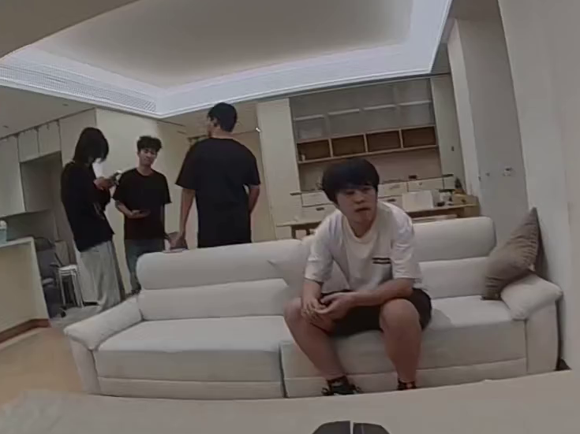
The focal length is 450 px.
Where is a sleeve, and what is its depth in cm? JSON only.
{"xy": [402, 250], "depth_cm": 183.7}
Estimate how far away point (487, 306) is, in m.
2.126
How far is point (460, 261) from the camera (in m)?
2.510
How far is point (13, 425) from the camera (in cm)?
105.2
